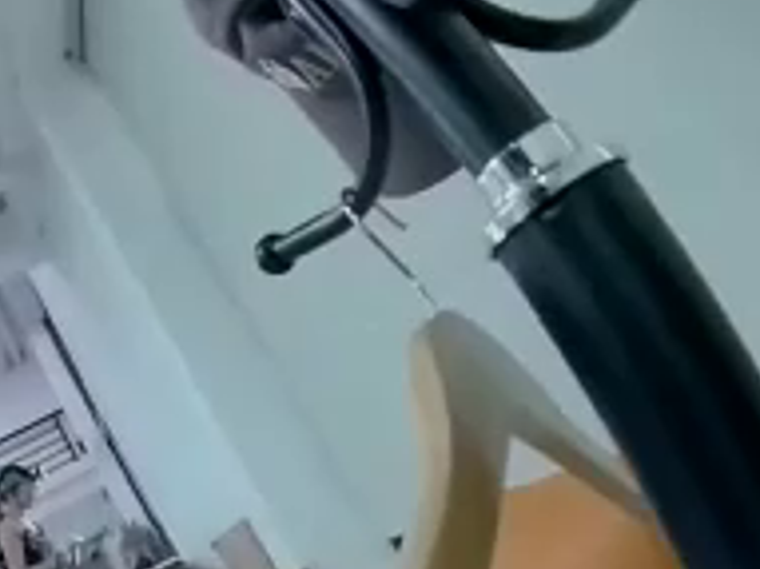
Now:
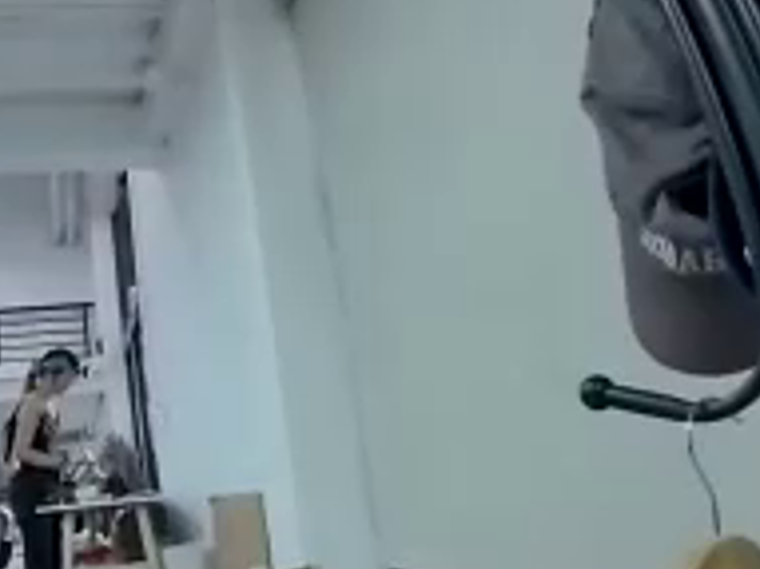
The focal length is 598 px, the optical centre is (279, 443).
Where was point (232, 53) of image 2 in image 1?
[49, 126]
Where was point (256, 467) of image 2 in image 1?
[232, 496]
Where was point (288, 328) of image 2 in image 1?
[198, 351]
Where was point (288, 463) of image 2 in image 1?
[249, 479]
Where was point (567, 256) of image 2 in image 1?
hidden
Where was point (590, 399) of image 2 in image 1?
[270, 263]
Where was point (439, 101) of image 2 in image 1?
[228, 79]
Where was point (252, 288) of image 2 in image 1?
[154, 330]
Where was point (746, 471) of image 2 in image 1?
hidden
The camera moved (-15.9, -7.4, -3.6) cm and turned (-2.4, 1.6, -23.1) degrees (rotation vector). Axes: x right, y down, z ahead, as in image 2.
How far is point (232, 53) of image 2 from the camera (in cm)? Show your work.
Same point in image 1: (49, 126)
Lens distortion: too large to triangulate
Estimated depth ≈ 169.9 cm
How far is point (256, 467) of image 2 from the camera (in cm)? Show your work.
Same point in image 1: (232, 496)
Lens distortion: small
Corrected for the turn = (232, 496) rotated by (2.4, -1.6, 23.1) degrees = (204, 446)
Shift in x = 204 - 256 = -52 px
Pixels from centre = 204 - 279 = -75 px
Depth = (focal length × move right - pixels from centre × move ahead) / shift = (598 × (-15.9) - (-75) × (-3.6)) / (-52) = (-9508.2 - 270) / (-52) = -9778.2 / (-52) = 188.0 cm
